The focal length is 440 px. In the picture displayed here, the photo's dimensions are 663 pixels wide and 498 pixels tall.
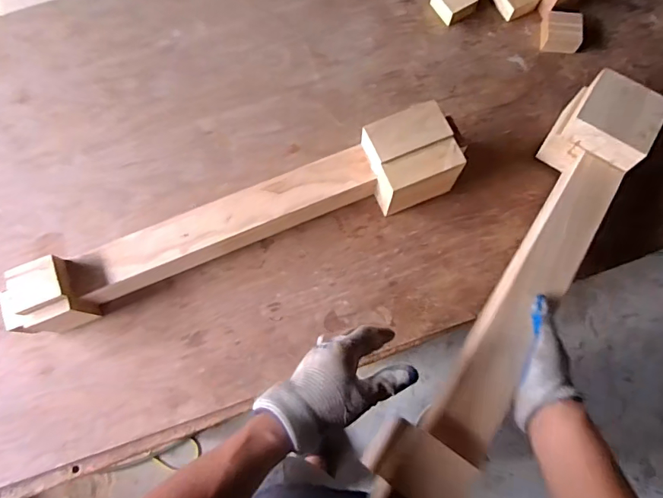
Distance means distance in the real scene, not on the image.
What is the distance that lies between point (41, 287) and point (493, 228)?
68.6cm

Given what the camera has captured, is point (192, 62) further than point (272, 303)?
Yes

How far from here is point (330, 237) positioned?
28.34 inches

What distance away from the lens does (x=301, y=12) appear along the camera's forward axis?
81.5cm

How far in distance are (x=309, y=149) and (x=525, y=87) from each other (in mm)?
394

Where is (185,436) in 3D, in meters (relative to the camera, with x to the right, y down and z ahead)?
(-0.216, 0.277, 0.645)

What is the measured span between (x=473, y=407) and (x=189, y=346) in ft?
1.382

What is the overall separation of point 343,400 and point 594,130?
1.711 ft

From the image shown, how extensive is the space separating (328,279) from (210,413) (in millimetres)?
265

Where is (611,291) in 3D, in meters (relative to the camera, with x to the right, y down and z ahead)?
(0.826, 0.125, 1.300)

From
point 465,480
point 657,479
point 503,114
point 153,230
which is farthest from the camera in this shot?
point 657,479

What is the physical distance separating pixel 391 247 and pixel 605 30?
1.848ft

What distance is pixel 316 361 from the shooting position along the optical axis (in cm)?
47.8

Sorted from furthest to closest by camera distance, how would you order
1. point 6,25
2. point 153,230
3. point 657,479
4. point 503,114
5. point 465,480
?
point 657,479
point 6,25
point 503,114
point 153,230
point 465,480

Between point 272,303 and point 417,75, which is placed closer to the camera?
point 272,303

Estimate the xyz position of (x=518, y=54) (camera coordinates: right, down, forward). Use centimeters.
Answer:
(33.6, -35.0, 79.2)

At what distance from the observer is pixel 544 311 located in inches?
21.75

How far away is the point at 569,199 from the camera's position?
639mm

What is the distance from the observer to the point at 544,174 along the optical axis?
0.738 metres

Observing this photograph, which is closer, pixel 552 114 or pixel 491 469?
pixel 552 114

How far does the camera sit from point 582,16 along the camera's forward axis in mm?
771

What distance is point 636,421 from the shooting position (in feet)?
3.974

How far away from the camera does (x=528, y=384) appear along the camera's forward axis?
20.22 inches
